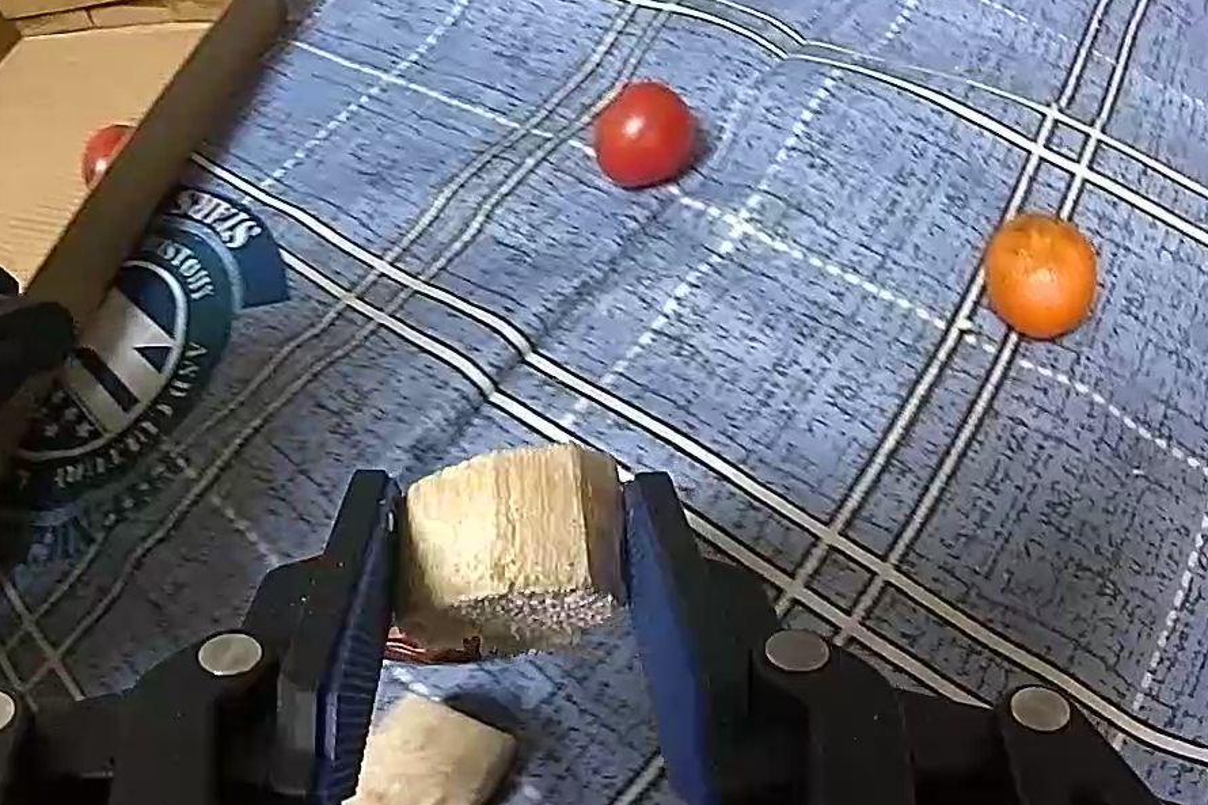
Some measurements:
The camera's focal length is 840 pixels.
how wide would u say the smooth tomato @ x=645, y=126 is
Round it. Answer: 3cm
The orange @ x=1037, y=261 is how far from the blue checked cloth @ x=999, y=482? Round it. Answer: 6cm
